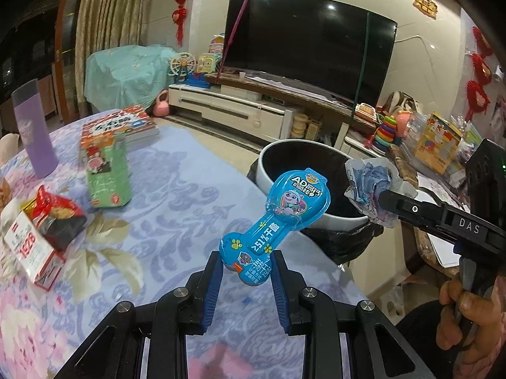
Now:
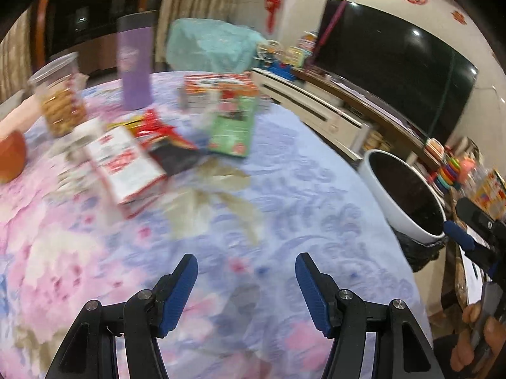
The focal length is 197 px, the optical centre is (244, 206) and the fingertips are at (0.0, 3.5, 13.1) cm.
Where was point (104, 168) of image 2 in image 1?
[19, 254]
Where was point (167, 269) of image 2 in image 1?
[78, 328]
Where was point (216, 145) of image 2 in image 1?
[98, 201]
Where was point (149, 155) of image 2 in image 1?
[41, 236]
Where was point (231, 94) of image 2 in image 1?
[94, 149]
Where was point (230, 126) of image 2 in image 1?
[103, 180]
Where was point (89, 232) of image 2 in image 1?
[29, 307]
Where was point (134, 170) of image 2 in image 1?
[36, 251]
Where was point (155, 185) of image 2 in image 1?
[51, 261]
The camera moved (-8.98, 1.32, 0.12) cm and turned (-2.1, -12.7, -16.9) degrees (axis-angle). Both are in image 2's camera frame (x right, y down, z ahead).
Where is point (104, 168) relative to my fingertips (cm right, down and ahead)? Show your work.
In image 1: (19, 254)
Lens distortion: too large to triangulate
Estimated depth ≈ 14.1 cm
Right of the camera ≈ -12.5 cm
Down from the camera ≈ -3.4 cm
Offset = (right, down, depth) − fingertips = (-12.5, -3.4, 14.1) − (0.0, 3.5, 13.1) = (-12.5, -6.9, 1.0) cm
Is that point where the fingertips would close? no
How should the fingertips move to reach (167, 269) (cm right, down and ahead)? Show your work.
In image 1: (78, 328)
Lens distortion: too large to triangulate
Estimated depth ≈ 13.8 cm
Right of the camera ≈ -6.0 cm
Down from the camera ≈ 4.9 cm
Offset = (right, down, depth) − fingertips = (-6.0, 4.9, 13.8) − (0.0, 3.5, 13.1) = (-6.0, 1.4, 0.7) cm
Is that point where the fingertips would close? no
